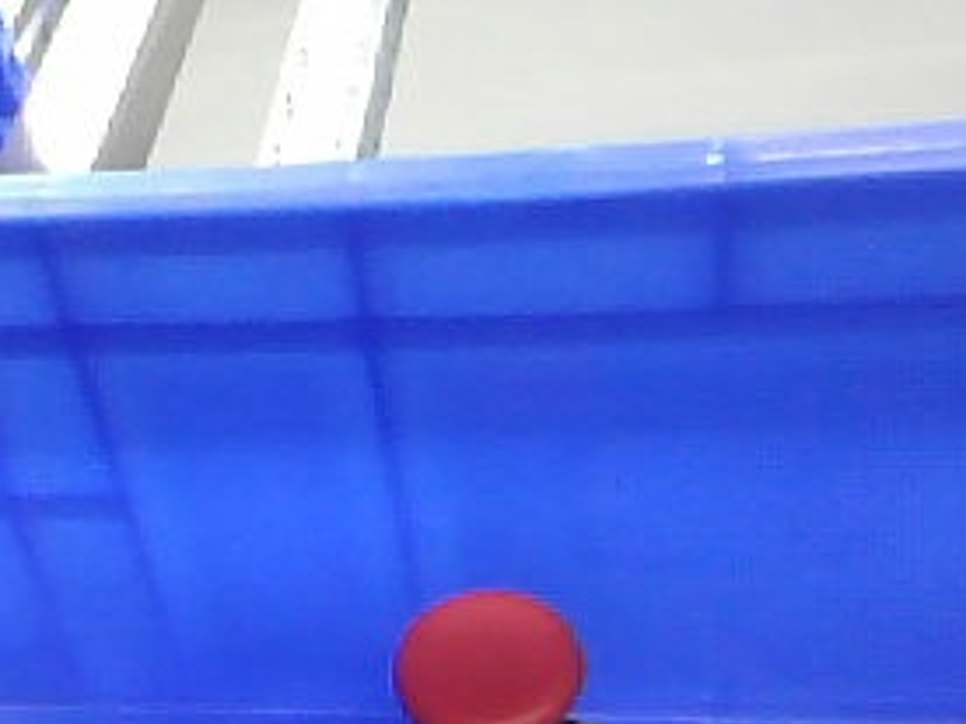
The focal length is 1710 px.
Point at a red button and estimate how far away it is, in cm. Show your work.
Location: (488, 669)
Edge pixels: (393, 669), (582, 669)
Apparent size = 582 − 393 = 189 px
Real size ≈ 3.7 cm
Depth = focal length × real size ÷ apparent size = 1710 × 3.7 ÷ 189 = 33.5 cm
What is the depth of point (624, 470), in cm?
35.3
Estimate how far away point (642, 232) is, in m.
0.311
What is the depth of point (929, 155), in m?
0.294
